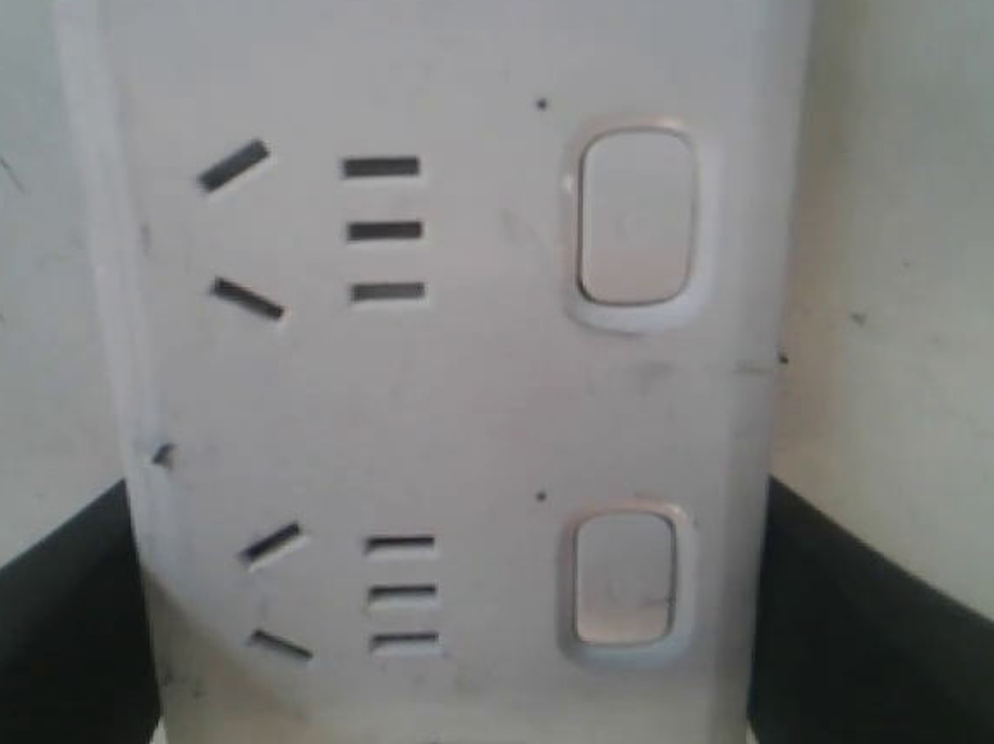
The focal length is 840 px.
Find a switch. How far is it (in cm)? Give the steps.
Position in the image: (637, 201)
Edge pixels: (633, 304), (640, 129)
Apparent size = sqrt((640 - 633)^2 + (304 - 129)^2) = 175 px
Physical size ≈ 1.5 cm
Distance = focal length * physical size / apparent size = 840 * 1.5 / 175 = 7.2 cm
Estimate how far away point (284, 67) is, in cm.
6.9
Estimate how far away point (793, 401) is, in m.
0.126
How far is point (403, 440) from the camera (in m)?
0.079
